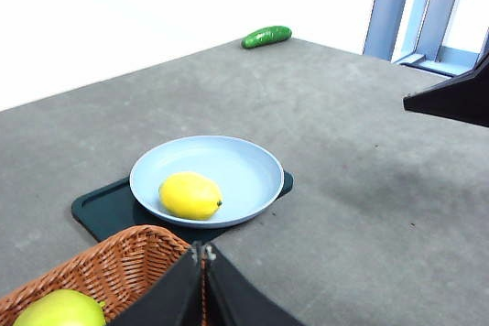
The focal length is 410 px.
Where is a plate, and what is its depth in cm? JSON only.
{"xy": [247, 172], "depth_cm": 59.6}
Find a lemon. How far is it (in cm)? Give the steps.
Location: (190, 195)
Edges: (159, 195), (221, 195)
Apparent size = 221 - 159 = 62 px
Actual size ~ 7.4 cm
Distance from the camera = focal length * actual size / apparent size = 410 * 7.4 / 62 = 48.9 cm
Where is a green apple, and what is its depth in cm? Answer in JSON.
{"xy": [66, 313], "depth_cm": 30.6}
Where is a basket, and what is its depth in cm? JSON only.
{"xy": [115, 272], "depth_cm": 40.1}
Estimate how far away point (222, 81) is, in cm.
88.7
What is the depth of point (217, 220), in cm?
51.1
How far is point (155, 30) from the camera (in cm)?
92.1
